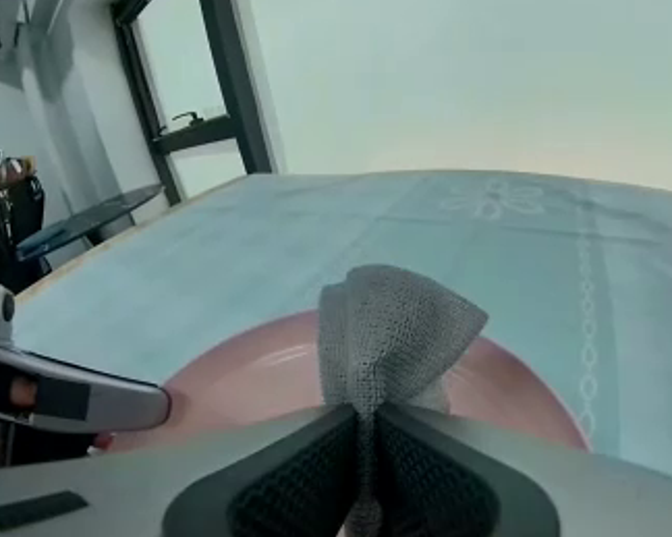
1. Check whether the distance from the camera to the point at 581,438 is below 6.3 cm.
No
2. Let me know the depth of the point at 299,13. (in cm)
In this image, the depth of the point at 299,13 is roughly 84.0 cm.
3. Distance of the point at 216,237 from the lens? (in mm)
The estimated depth of the point at 216,237 from the camera is 501 mm.
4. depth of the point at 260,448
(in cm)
From the lens, the point at 260,448 is about 7.6 cm away.
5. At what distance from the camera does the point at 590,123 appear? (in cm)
The distance between the lens and the point at 590,123 is 55.9 cm.
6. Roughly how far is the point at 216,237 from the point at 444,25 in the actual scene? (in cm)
The distance from the point at 216,237 to the point at 444,25 is 74.3 cm.
